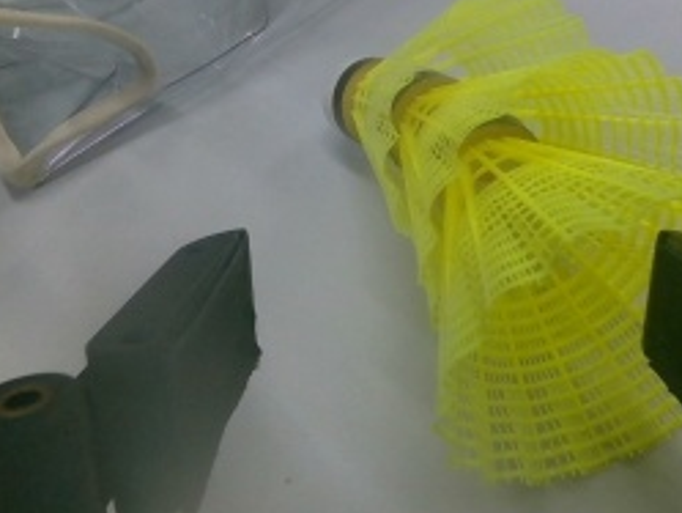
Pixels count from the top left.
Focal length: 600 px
**Question:** Judging from the image, how far is point (373, 209) from point (393, 347), in cm?
**Answer:** 4.6 centimeters

**Question:** Judging from the image, how far is point (338, 292) from point (598, 459), in cm?
**Answer:** 7.5 centimeters

**Question:** Judging from the image, how far is point (505, 374) from point (26, 105), in cm?
**Answer:** 24.4 centimeters

**Question:** Would you say point (373, 209) or point (26, 105) is farther from the camera?
**Answer:** point (26, 105)

